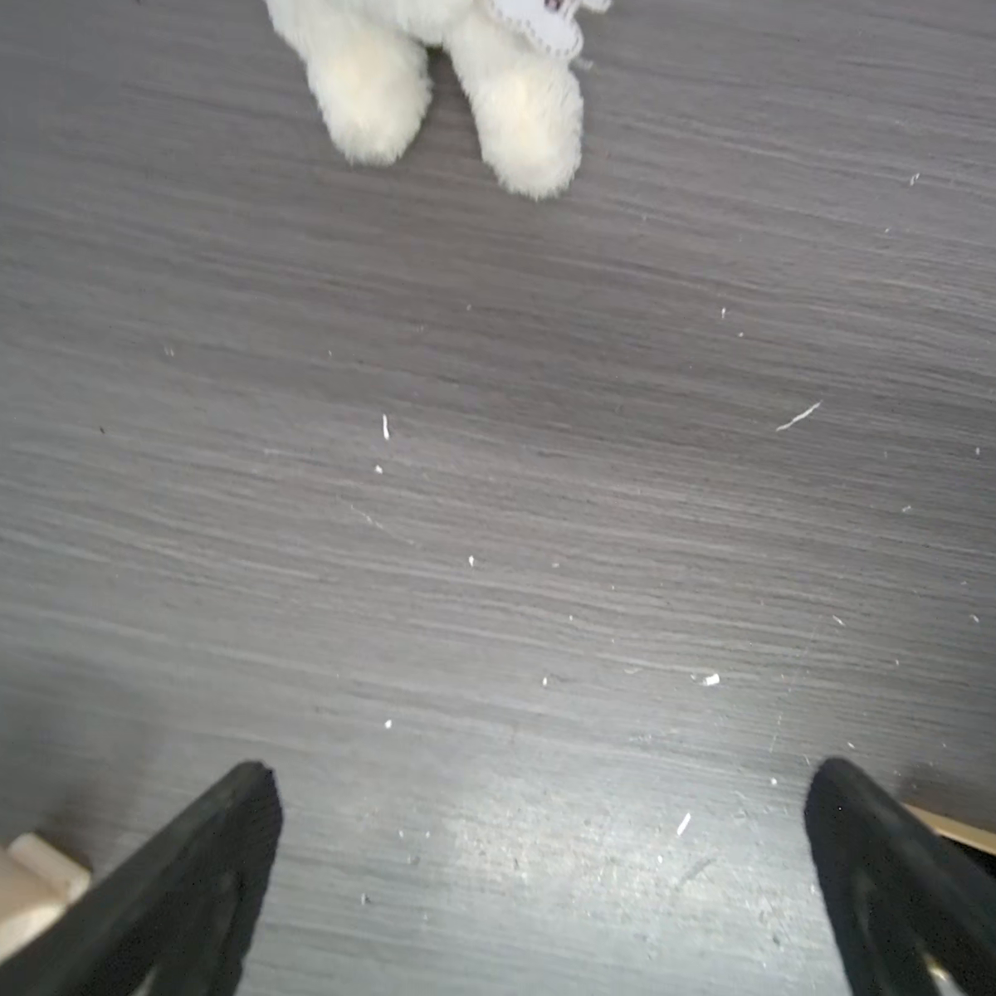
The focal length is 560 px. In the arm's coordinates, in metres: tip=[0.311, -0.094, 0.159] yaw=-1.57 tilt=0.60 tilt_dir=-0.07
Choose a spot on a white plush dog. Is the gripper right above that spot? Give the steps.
White plush dog: pixel (509, 43)
Spot straight below the gripper: (517, 653)
Gap right in the image ~ -0.005 m
Gap up in the image ~ 0.217 m
Image right, in the arm's axes = (cos(yaw), sin(yaw)) = (cos(-1.57), sin(-1.57)) = (0.001, -1.000)
Image up, in the arm's axes = (-sin(yaw), cos(yaw)) = (1.000, 0.001)
Move = gap right * image right + gap up * image up = -0.005 * (0.001, -1.000) + 0.217 * (1.000, 0.001) = (0.217, 0.005) m
Goal = tip + move = (0.311, -0.094) + (0.217, 0.005) = (0.528, -0.089) m
Length of the move = sqrt(0.217**2 + 0.005**2) = 0.217 m
Lined up (within 0.02 m)? 0.217 >= 0.02, so no
